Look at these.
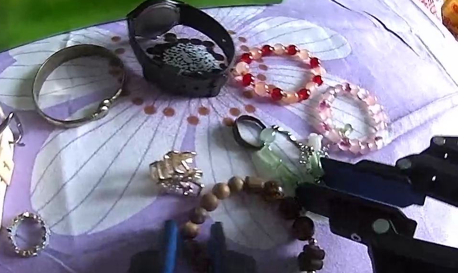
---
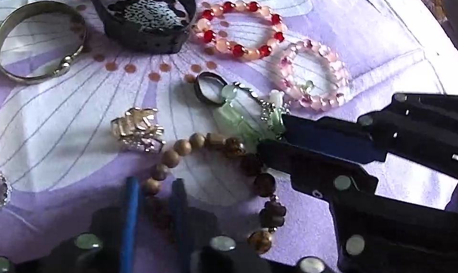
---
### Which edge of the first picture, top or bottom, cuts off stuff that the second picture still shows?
Bottom

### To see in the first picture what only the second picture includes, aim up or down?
Down

